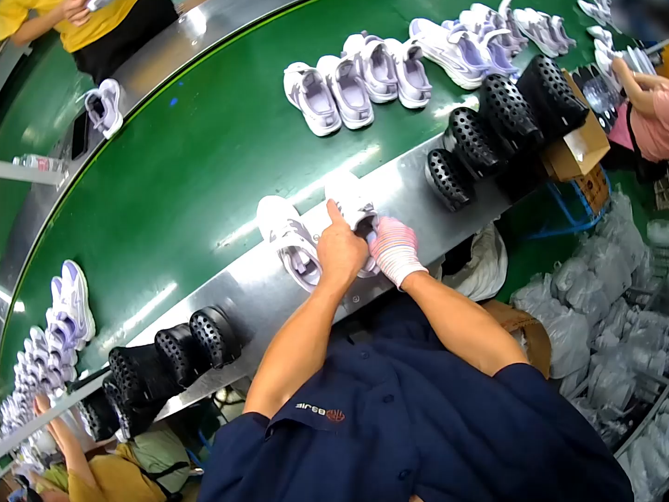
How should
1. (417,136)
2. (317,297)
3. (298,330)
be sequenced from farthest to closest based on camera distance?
(417,136)
(317,297)
(298,330)

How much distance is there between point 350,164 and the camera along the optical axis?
2.051 feet

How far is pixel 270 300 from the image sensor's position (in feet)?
1.999

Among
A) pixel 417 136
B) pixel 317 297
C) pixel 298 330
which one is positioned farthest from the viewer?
pixel 417 136

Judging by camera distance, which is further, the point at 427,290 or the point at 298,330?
the point at 427,290

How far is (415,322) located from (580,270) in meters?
1.242

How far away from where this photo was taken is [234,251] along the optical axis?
24.39 inches

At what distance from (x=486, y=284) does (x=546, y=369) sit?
1.660ft

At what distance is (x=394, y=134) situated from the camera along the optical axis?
636 millimetres

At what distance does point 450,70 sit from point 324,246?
566 millimetres

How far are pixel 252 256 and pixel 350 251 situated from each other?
0.853 ft

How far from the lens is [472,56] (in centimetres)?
54.3

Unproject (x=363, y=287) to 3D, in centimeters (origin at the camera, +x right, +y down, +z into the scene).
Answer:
(6.7, 8.4, 64.9)

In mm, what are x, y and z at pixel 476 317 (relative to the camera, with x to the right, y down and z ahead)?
(198, 91, 354)

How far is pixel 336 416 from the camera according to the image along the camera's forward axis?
0.239 meters

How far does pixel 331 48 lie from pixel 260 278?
1.948 ft

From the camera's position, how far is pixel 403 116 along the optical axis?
63.1cm

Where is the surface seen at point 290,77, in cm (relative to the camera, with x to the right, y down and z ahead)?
(-10.9, -41.9, 58.7)

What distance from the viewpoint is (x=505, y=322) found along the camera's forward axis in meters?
0.947

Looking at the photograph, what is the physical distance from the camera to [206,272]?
637 millimetres

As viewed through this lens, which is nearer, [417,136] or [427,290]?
[427,290]

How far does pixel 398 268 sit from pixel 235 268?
0.359m
